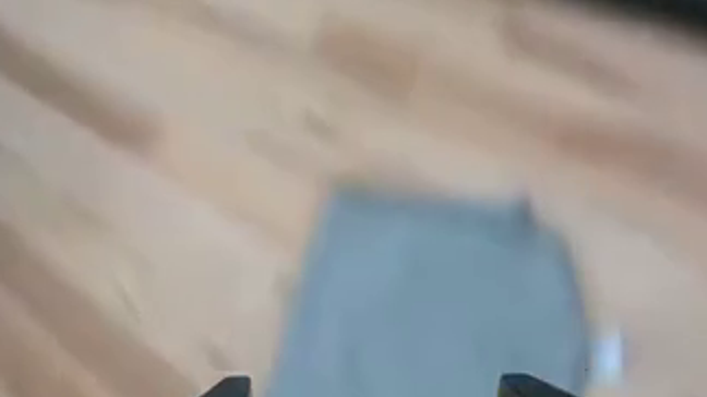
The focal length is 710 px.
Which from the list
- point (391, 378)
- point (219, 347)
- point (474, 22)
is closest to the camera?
point (391, 378)

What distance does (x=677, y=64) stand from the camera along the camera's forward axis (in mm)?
411

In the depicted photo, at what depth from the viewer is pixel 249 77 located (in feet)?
1.64

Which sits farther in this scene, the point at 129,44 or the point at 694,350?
the point at 129,44

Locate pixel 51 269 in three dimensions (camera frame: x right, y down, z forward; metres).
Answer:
(-0.209, 0.049, 0.474)

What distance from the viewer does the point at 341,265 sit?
1.304 ft

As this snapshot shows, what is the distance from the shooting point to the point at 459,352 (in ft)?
1.17

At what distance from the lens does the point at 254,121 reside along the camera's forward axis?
48.2 cm

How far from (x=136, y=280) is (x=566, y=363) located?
0.876 ft

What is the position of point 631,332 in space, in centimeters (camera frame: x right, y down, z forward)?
(13.4, 6.6, 34.8)

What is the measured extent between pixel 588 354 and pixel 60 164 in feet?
1.27

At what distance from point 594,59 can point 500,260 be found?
140 mm

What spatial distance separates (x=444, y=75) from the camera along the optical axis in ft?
1.49

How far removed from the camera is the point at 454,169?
0.42 m

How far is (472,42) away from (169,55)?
0.737ft

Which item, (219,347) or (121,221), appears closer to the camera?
(219,347)

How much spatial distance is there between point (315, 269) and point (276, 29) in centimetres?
19.8

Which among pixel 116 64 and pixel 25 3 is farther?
pixel 25 3

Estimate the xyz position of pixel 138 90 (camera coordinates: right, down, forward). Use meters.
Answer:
(-0.160, -0.079, 0.528)

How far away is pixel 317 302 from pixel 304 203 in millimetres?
72

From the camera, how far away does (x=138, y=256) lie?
1.499 ft

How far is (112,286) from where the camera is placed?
0.45 meters

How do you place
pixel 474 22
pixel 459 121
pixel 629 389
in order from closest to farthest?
pixel 629 389 → pixel 459 121 → pixel 474 22
